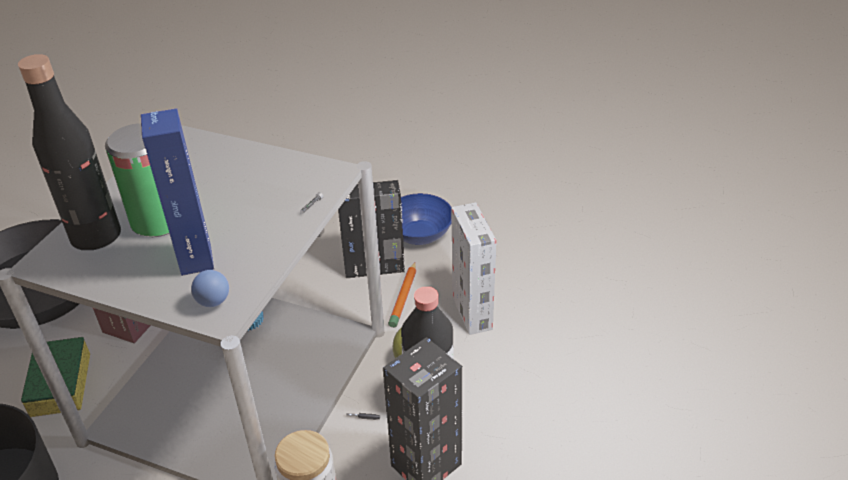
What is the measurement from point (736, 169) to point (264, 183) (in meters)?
0.948

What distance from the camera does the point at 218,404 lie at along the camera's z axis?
122.0 cm

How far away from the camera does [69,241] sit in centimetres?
101.9

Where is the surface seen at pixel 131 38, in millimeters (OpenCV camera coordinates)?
(-702, -483, 2080)

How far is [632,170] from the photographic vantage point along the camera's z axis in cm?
163.0

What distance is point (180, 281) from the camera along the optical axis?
968 millimetres

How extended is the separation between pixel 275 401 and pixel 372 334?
18.1 cm

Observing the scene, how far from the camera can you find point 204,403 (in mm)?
1222

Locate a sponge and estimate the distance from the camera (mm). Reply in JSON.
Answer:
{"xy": [71, 370], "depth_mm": 1240}

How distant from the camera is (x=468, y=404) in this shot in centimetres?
122.4

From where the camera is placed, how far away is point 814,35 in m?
2.006

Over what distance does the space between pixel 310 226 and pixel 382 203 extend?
0.310 m

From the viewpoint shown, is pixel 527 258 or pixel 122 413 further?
pixel 527 258

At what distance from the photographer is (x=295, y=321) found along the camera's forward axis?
1338 millimetres

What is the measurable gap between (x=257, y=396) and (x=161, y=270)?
316mm

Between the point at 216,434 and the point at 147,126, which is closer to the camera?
the point at 147,126

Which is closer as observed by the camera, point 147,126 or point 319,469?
point 147,126

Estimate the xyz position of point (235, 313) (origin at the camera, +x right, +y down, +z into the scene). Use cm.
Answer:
(-20.2, 7.9, 92.8)
